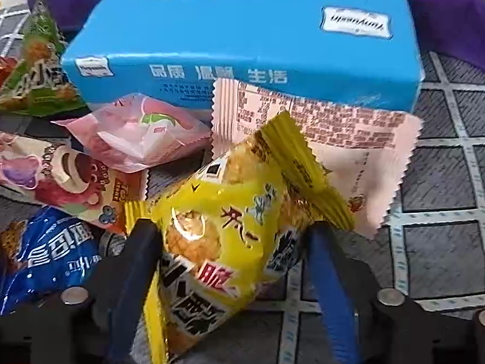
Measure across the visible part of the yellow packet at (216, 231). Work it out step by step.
True span ≈ 4.2 cm
Edge pixels: (184, 181), (256, 294)
Apparent span = √((256 − 184)² + (294 − 181)²) = 134 px
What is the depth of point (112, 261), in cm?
8.6
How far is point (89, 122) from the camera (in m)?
0.14
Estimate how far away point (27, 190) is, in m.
0.13
